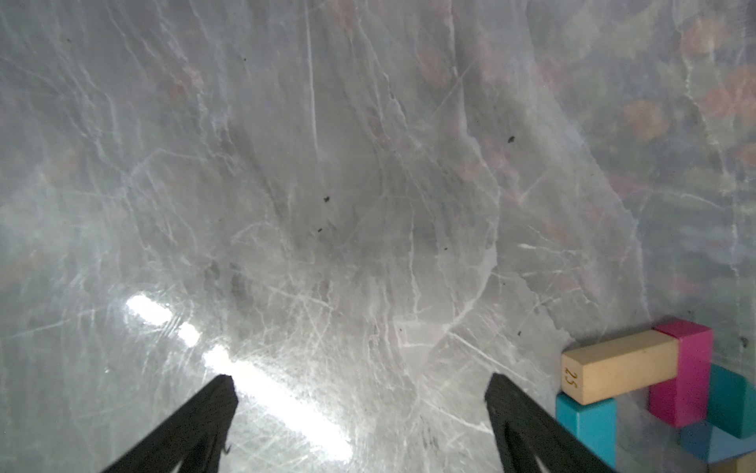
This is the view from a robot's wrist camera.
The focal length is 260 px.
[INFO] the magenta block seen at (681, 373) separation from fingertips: 22 centimeters.
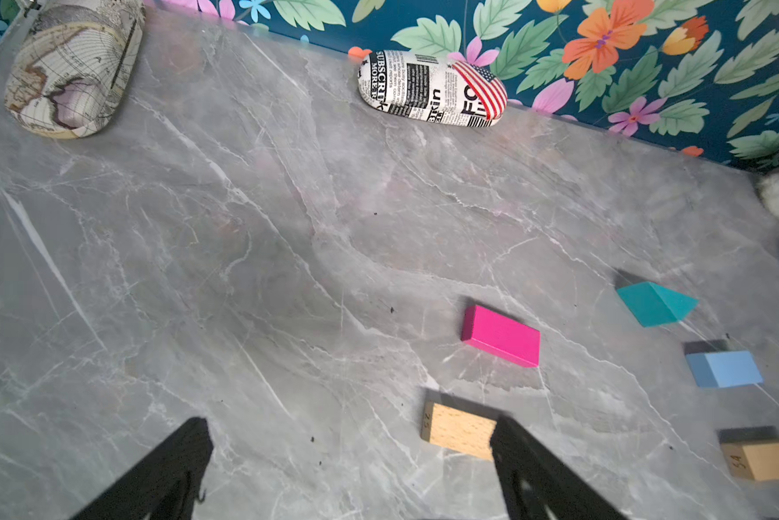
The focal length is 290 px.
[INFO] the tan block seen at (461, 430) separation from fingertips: 14 centimeters.
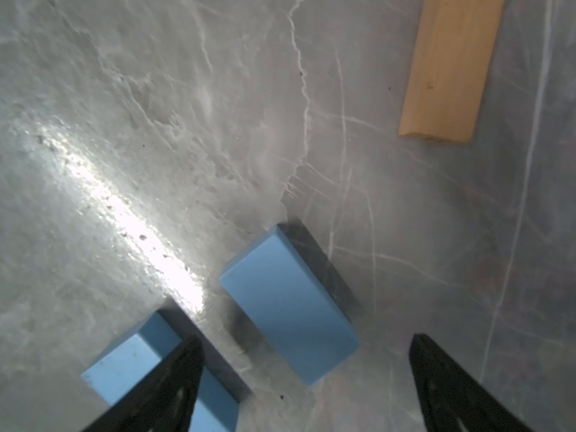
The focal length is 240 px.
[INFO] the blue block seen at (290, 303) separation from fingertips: 2 centimeters.
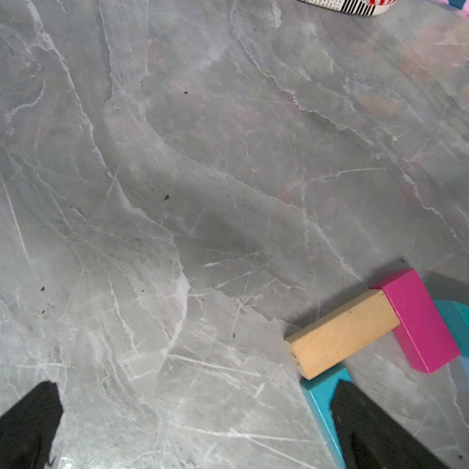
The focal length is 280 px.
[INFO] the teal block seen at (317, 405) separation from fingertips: 12 centimeters.
